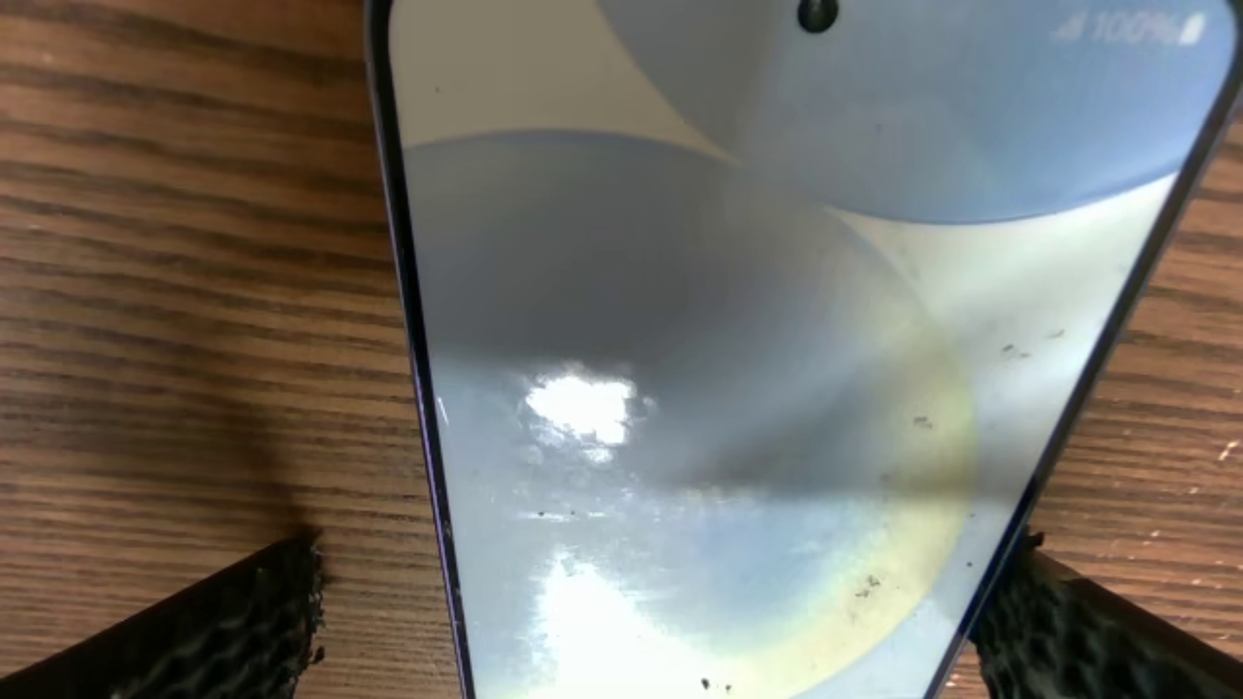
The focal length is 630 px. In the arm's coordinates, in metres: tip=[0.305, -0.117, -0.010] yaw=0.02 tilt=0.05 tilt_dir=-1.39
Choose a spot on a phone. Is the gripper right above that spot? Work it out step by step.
Phone: pixel (783, 220)
Where the gripper would land: (616, 573)
Error right in the image ~ 0.017 m
Error up in the image ~ 0.056 m
Image right, in the arm's axes = (cos(yaw), sin(yaw)) = (cos(0.02), sin(0.02)) = (1.000, 0.020)
Image up, in the arm's axes = (-sin(yaw), cos(yaw)) = (-0.020, 1.000)
Move = error right * image right + error up * image up = 0.017 * (1.000, 0.020) + 0.056 * (-0.020, 1.000) = (0.016, 0.056) m
New position = tip + move = (0.305, -0.117) + (0.016, 0.056) = (0.321, -0.061) m
Length of the move = sqrt(0.016**2 + 0.056**2) = 0.058 m
Lined up (within 0.02 m)? 0.058 >= 0.02, so no
